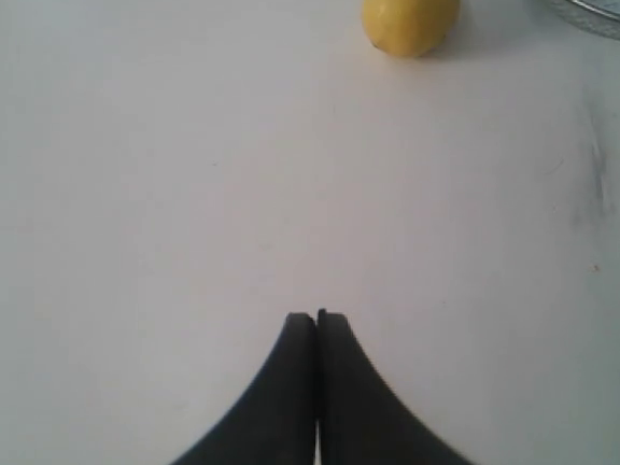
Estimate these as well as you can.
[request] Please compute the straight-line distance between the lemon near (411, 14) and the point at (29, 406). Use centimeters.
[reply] ~31.9 cm
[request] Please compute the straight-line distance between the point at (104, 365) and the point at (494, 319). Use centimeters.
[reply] ~22.5 cm
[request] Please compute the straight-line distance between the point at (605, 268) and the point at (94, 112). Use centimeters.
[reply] ~34.2 cm
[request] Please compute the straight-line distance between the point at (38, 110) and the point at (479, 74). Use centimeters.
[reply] ~30.9 cm
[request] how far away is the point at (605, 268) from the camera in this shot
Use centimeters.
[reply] ~29.9 cm
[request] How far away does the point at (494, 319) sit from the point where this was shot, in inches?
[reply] ~11.7 in
